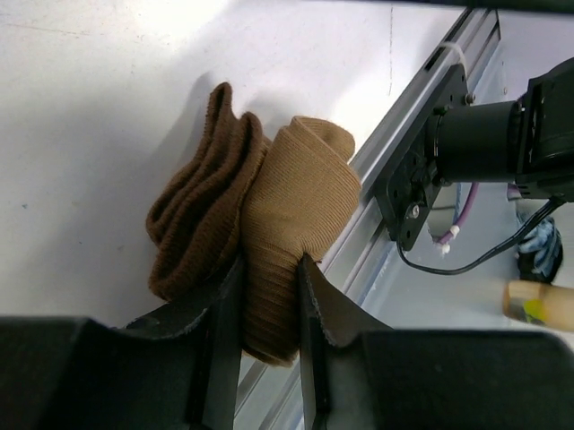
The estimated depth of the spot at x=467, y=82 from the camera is 14.2 in.
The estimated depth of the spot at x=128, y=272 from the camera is 4.8 in.
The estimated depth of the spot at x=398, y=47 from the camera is 9.8 in.
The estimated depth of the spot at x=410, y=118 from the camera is 10.5 in.
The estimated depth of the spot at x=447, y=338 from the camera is 1.3 in.
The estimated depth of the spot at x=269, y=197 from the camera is 5.1 in.
